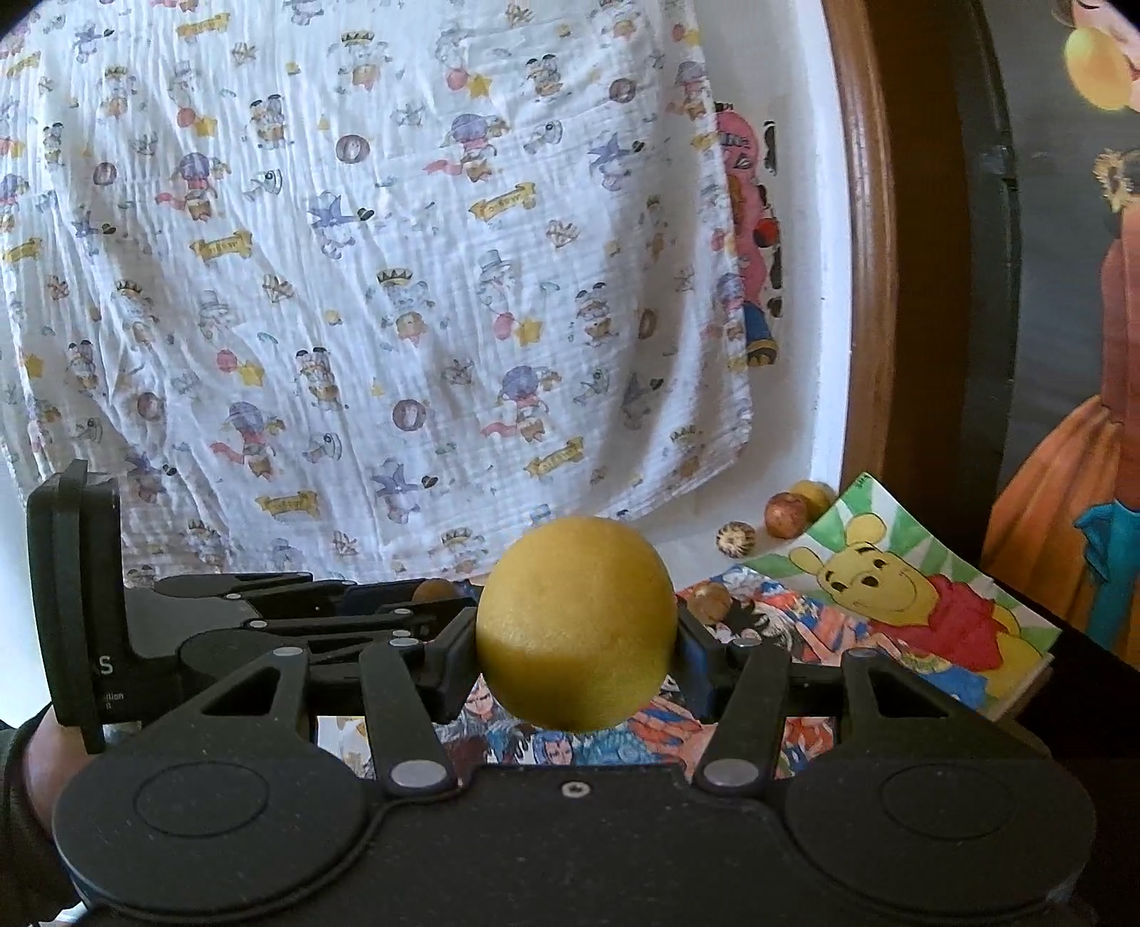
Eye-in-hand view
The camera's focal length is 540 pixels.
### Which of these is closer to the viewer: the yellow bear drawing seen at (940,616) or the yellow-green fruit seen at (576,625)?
the yellow-green fruit

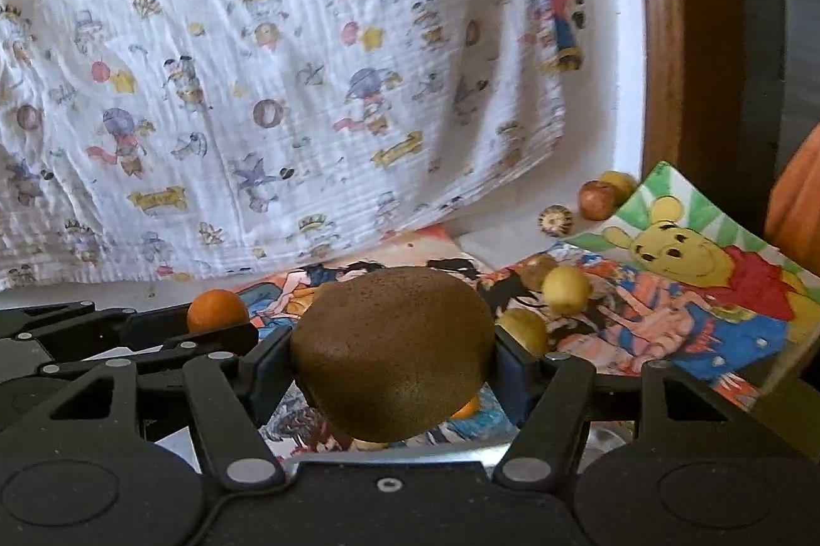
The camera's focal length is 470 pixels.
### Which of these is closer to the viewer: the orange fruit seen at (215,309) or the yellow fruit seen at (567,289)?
the orange fruit

